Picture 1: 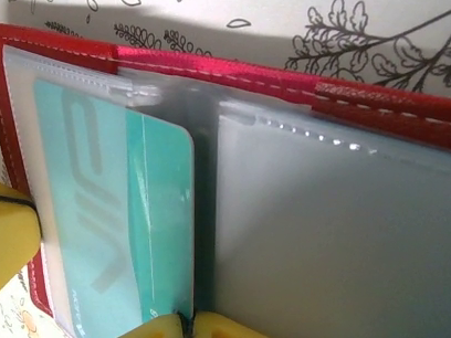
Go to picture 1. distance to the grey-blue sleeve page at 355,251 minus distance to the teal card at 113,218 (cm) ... -3
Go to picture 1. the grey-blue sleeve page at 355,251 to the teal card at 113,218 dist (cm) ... 6
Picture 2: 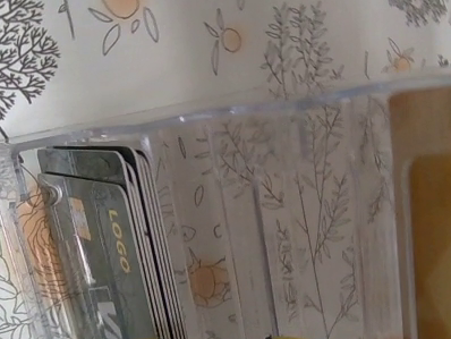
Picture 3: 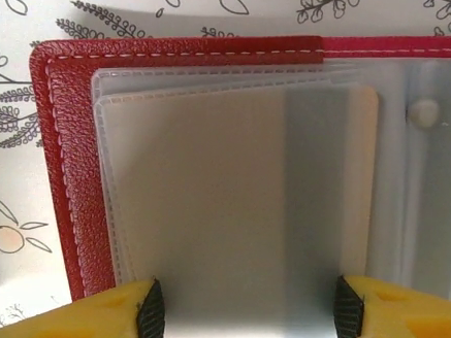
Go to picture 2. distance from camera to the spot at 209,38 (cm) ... 16
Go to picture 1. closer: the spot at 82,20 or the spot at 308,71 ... spot at 308,71
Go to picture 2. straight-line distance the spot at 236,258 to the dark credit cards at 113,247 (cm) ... 8
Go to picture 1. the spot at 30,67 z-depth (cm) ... 10
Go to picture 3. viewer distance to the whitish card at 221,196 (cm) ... 9
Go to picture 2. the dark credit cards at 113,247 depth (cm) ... 10
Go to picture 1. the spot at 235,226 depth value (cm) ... 8
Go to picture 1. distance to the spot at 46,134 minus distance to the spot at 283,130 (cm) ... 4
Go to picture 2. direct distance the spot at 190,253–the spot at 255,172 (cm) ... 4
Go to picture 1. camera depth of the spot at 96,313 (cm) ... 12
